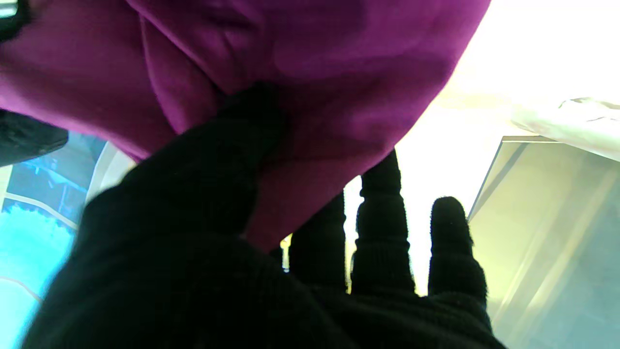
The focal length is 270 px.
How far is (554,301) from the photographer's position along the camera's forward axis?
0.436 metres

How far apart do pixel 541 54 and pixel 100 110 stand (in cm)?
29.5

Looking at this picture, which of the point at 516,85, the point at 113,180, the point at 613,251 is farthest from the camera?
the point at 113,180

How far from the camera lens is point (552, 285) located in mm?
436

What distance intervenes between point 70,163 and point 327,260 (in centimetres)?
70.9

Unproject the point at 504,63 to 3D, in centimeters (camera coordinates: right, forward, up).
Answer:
(18.0, 24.6, 10.0)

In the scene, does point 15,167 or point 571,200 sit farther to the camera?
point 15,167

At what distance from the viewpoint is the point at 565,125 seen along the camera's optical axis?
1.074ft

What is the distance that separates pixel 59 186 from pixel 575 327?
1.028 meters

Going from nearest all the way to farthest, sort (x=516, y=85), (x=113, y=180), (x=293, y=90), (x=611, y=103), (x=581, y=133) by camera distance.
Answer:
1. (x=293, y=90)
2. (x=611, y=103)
3. (x=516, y=85)
4. (x=581, y=133)
5. (x=113, y=180)

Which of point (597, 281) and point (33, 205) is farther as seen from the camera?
point (33, 205)

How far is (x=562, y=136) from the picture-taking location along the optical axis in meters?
0.376

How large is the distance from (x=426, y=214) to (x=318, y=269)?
0.440 meters

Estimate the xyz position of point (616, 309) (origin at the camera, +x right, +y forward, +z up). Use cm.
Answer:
(48.5, 40.9, -22.2)

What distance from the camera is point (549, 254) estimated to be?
17.09 inches

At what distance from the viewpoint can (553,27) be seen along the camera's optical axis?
0.165 meters

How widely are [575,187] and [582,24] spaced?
386 mm

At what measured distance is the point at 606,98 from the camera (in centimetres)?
22.0

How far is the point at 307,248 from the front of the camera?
0.113 metres

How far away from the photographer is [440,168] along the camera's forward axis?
47.7 cm

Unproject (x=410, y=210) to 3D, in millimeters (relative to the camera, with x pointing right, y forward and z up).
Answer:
(186, 501, -74)

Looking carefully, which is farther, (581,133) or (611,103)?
(581,133)

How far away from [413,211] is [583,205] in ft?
0.838
